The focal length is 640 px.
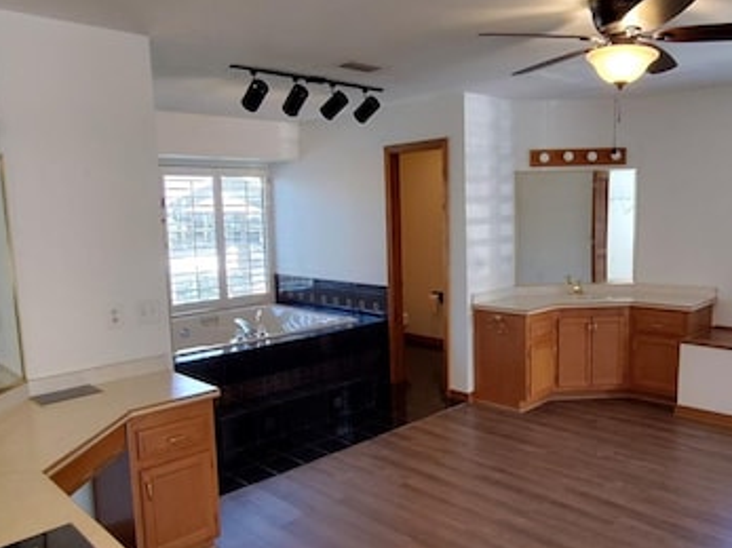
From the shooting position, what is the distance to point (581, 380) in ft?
16.0

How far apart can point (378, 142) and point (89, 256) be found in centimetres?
303

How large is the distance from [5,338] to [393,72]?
102 inches

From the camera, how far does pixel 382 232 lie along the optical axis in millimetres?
5669

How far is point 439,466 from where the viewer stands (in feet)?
12.4

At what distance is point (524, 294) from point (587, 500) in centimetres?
226

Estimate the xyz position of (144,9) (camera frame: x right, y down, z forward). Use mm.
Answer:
(-913, -1109, 2800)

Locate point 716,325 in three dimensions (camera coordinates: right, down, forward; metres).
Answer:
(2.75, 0.40, 4.77)

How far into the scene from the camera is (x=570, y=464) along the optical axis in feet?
12.1

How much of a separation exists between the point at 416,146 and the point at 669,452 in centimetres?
297

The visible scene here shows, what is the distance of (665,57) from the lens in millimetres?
2708

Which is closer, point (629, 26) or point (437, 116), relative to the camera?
point (629, 26)

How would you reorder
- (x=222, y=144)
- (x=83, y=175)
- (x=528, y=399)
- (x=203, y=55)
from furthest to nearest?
(x=222, y=144) > (x=528, y=399) > (x=203, y=55) > (x=83, y=175)

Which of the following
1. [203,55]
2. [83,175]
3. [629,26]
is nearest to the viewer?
[629,26]

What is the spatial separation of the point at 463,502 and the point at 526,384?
159 cm

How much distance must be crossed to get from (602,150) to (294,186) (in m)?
3.03

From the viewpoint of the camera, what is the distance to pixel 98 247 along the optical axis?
10.2ft

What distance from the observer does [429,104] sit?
5031 millimetres

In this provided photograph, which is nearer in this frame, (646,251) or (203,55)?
(203,55)

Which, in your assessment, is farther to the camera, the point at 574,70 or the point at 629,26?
the point at 574,70

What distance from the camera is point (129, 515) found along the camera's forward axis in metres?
2.76

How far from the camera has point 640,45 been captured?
245 cm

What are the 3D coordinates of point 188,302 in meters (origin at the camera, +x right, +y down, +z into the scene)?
(-1.66, 0.27, 6.28)
